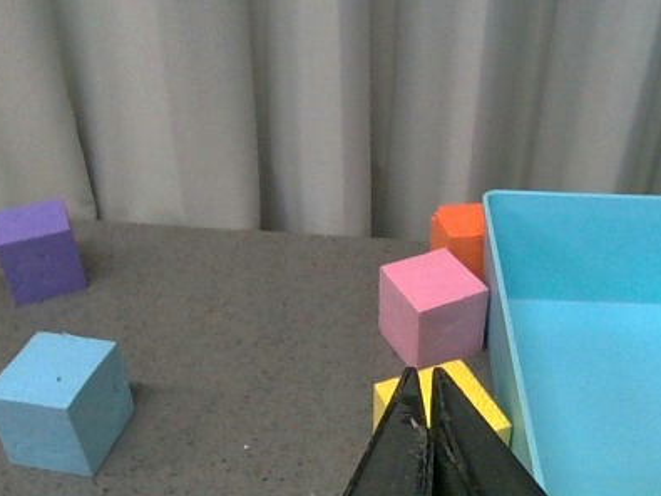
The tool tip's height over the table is 27.6 cm.
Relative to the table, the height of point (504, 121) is 10.0 cm.
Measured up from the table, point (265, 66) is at 15.4 cm.
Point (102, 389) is 4.8 cm above the table.
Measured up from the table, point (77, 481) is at 0.0 cm.
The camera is 34.9 cm above the table.
